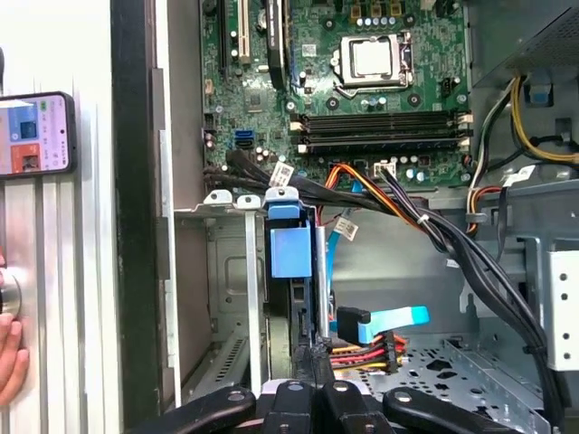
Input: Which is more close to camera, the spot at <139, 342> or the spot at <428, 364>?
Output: spot at <139, 342>
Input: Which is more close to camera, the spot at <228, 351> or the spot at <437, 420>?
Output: spot at <437, 420>
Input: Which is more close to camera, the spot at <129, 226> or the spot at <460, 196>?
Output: spot at <129, 226>
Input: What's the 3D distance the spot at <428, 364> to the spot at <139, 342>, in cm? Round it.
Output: 23
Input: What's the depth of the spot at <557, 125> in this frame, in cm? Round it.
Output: 33
